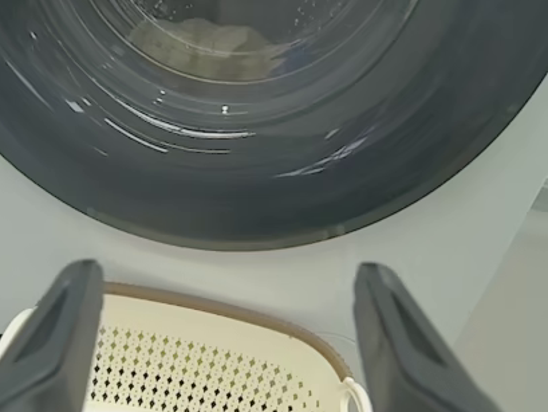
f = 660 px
Question: What's the depth to the spot at column 288, row 12 in m? A rough figure will do.
Answer: 0.50m

Question: What's the z-distance of the spot at column 161, row 87 from the camera in m? A rough figure will do.
Answer: 0.53m

Question: I want to know how far the spot at column 311, row 358 is from the camera. Measure in m. A rough figure will do.
Answer: 0.61m

Question: Need depth of the spot at column 6, row 181 from the camera. Measure in m. A rough figure will do.
Answer: 0.56m

Question: Which one is more in the foreground, the spot at column 335, row 273 or the spot at column 407, row 30?
Answer: the spot at column 407, row 30

Question: What's the depth of the spot at column 165, row 404 in this frame in m? A rough figure will do.
Answer: 0.65m

Question: What's the as-the-crow-flies distance from the spot at column 288, row 12 to the spot at column 335, row 273 in m? A rough figure will do.
Answer: 0.23m

